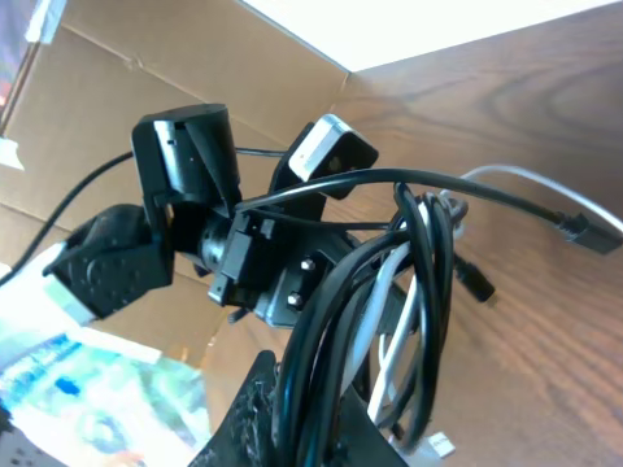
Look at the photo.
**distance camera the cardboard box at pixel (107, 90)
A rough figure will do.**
About 0.83m.

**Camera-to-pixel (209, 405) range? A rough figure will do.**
About 0.89m.

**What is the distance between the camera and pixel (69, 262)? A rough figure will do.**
About 0.28m.

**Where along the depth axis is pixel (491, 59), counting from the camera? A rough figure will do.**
About 0.54m.

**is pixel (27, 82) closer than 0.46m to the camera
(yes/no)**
No.

